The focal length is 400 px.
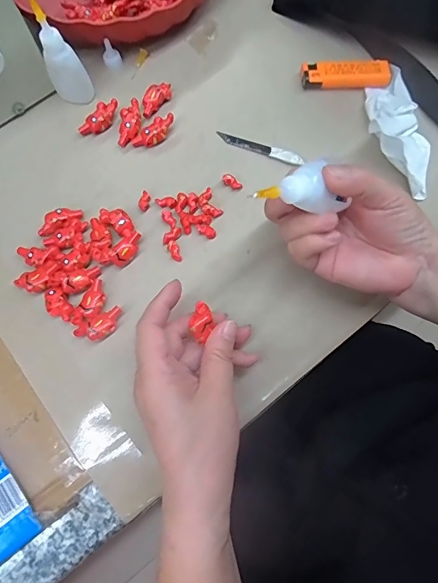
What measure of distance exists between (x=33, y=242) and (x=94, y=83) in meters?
0.170

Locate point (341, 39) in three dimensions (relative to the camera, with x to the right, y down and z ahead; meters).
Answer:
(0.121, -0.251, 0.395)

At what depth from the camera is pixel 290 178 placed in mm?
231

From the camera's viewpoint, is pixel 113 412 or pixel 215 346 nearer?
pixel 215 346

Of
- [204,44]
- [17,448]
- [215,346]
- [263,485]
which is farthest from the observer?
[204,44]

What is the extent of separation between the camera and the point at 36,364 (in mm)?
307

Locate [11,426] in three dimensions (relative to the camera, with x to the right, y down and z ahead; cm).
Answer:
(-15.3, 9.9, 29.3)

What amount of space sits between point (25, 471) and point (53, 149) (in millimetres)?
270

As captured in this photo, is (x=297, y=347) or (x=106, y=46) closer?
(x=297, y=347)

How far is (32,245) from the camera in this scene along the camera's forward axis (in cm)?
33.1

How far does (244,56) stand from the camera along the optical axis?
0.390 m

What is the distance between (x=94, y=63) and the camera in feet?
1.277

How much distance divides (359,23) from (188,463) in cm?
41.5

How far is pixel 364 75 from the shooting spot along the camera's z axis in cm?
36.4

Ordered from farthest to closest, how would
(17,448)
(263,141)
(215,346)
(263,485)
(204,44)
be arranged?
(204,44) → (263,141) → (263,485) → (17,448) → (215,346)

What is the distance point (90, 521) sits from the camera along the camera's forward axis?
282 mm

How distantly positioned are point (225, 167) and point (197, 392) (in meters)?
0.205

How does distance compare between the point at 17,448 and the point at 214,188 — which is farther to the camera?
the point at 214,188

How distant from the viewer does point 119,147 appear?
0.361 m

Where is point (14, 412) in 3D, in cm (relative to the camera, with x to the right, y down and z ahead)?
(-15.2, 9.0, 29.6)

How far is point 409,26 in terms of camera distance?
14.28 inches

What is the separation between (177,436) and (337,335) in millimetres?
155

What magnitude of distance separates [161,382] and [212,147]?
22.4 centimetres
